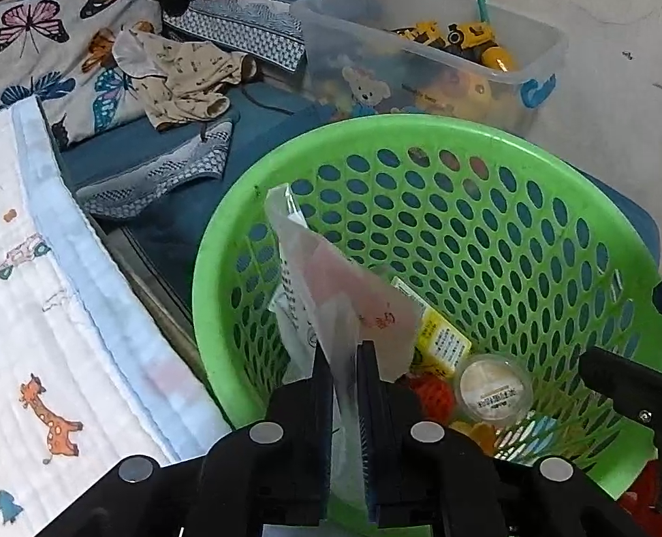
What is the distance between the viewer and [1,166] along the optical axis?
11.04 inches

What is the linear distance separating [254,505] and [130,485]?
0.023m

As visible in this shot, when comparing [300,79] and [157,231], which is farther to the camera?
[300,79]

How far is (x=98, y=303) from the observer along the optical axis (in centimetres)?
19.6

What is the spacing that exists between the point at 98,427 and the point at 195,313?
0.233ft

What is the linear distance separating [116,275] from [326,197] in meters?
0.151

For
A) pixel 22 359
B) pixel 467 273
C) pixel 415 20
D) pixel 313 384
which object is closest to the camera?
pixel 313 384

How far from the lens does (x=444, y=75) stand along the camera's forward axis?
0.543 meters

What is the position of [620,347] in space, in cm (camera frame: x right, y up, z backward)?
(17.9, -5.2, -21.4)

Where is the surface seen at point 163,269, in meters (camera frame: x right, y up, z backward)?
(-0.250, -0.003, -0.591)

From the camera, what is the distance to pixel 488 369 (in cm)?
31.3

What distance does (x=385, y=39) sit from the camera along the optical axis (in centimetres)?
54.2

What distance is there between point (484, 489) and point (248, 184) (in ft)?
0.662

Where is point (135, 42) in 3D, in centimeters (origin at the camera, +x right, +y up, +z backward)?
(-48.2, 54.2, -83.3)

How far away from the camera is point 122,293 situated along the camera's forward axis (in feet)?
0.656

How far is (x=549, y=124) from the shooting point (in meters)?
0.731

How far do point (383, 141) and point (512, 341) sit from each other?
0.210 metres

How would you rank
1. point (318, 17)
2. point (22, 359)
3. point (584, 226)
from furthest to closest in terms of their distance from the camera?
point (318, 17) > point (584, 226) > point (22, 359)

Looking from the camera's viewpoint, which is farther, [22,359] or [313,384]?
[22,359]

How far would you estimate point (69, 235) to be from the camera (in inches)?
8.92

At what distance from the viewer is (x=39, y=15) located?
0.702 metres

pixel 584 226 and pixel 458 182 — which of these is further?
pixel 458 182

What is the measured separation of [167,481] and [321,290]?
7.7cm
